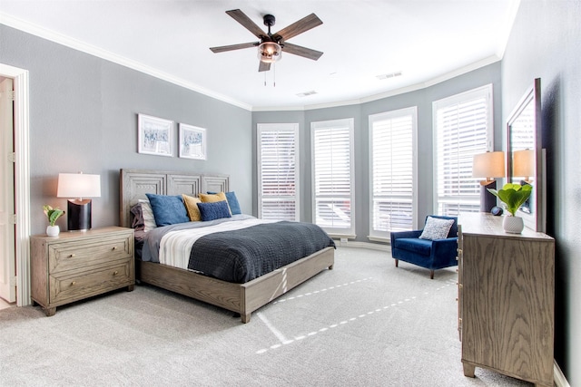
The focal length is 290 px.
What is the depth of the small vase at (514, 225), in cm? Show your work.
Edges: (502, 224), (523, 224)
Physical size ≈ 13.4 cm
Size in pixels = 523 − 502 = 21 px
Distance = focal length × physical size ÷ size in pixels = 290 × 13.4 ÷ 21 = 185.0 cm
